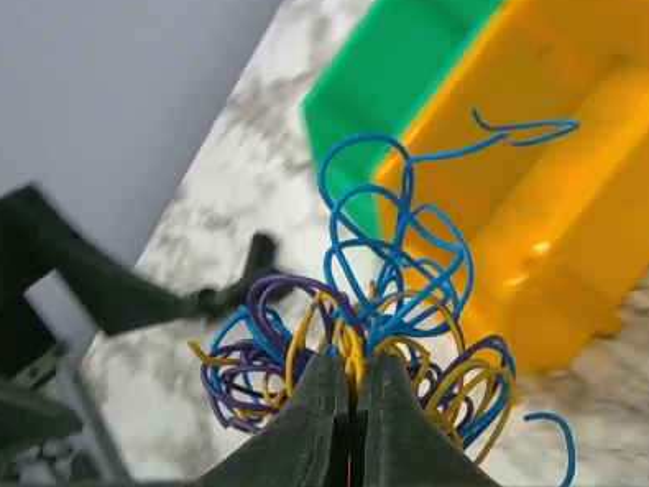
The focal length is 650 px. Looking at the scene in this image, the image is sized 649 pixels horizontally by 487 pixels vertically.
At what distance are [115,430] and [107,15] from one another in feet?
1.46

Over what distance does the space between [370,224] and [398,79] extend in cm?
11.1

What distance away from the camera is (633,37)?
0.968 ft

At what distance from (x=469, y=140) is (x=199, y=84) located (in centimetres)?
54.2

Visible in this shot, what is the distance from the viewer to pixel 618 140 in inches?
9.15

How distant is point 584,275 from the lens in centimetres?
25.1

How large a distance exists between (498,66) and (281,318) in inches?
9.89

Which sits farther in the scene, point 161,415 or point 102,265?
point 161,415

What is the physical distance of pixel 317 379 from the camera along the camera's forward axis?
120mm

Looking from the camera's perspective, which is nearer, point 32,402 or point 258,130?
point 32,402

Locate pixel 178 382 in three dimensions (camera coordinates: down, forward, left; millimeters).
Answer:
(121, 569, 126)

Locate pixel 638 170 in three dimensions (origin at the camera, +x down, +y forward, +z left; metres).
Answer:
(-0.028, 0.236, -0.119)

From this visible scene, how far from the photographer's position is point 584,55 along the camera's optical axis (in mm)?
333

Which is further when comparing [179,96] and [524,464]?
[179,96]

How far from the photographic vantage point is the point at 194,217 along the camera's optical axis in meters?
0.69

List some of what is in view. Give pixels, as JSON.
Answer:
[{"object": "cables", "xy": [370, 336]}]

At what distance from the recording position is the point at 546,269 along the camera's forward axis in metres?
0.24

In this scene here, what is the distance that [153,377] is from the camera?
0.61 m
